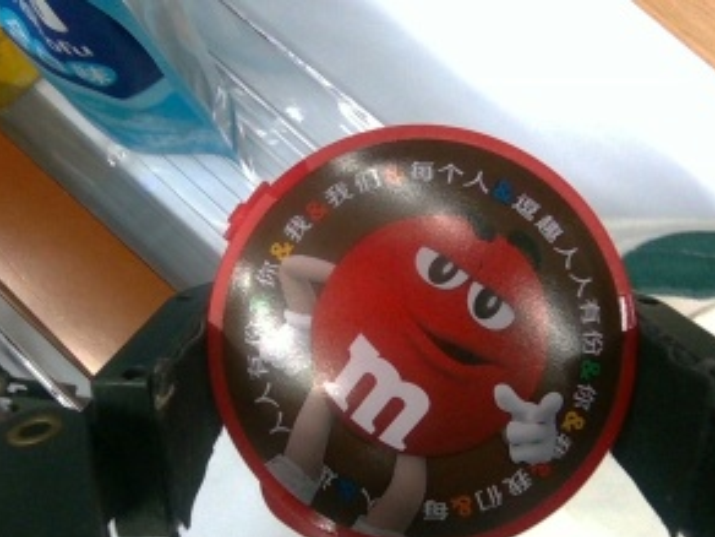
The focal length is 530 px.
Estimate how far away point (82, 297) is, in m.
0.212
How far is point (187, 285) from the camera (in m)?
0.275
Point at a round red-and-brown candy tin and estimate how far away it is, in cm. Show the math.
Position in the image: (424, 342)
Opposite edges: (209, 339), (635, 339)
Size in the image = 635 - 209 = 426 px
Real size ~ 6.7 cm
Distance from the camera = focal length * real size / size in the image = 530 * 6.7 / 426 = 8.3 cm
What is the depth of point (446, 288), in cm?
8.3
